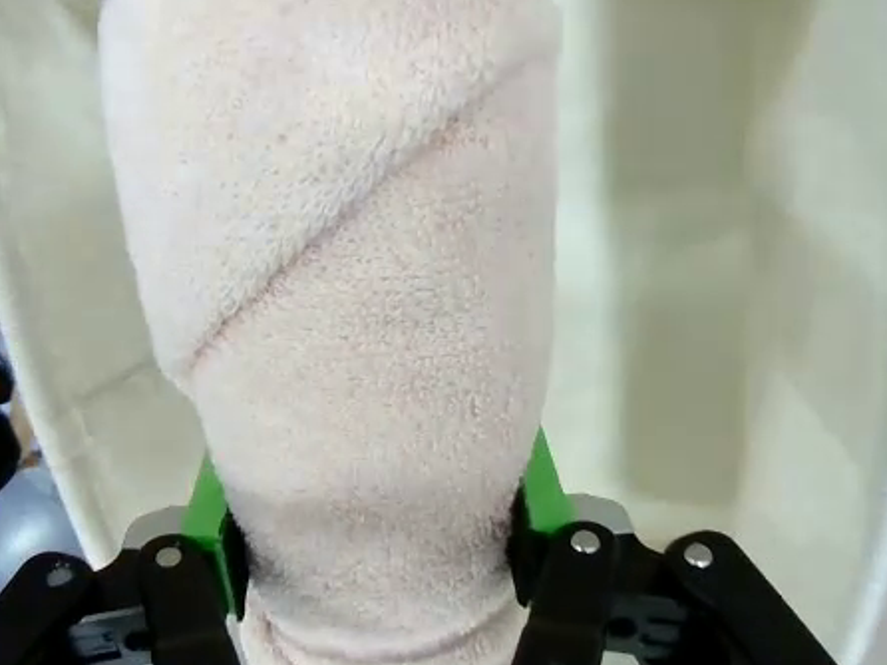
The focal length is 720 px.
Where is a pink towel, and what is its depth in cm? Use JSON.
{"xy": [331, 247], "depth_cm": 9.4}
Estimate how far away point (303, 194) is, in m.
0.091
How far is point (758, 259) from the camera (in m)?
0.226
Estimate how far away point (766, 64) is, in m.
0.204
